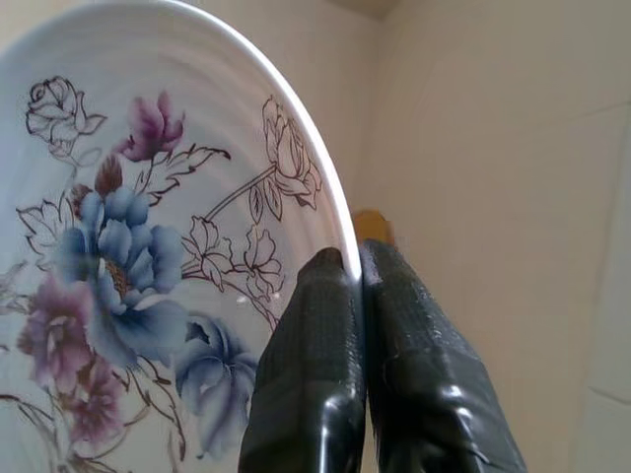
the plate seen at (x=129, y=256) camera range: 5.6 in
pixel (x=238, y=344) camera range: 4.7 in
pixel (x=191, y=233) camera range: 5.3 in
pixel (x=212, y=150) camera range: 5.1 in
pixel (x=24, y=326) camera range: 5.9 in
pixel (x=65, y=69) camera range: 5.5 in
